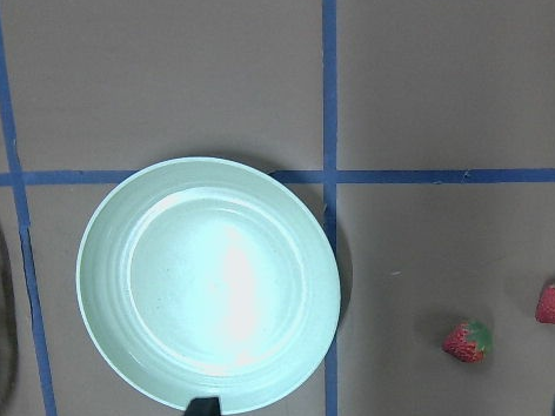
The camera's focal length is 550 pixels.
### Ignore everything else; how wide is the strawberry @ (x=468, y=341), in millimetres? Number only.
30

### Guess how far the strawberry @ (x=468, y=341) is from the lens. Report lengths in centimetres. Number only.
40.9

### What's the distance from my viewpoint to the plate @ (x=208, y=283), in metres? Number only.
0.423

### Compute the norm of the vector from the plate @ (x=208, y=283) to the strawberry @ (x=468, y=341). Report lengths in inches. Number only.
7.9

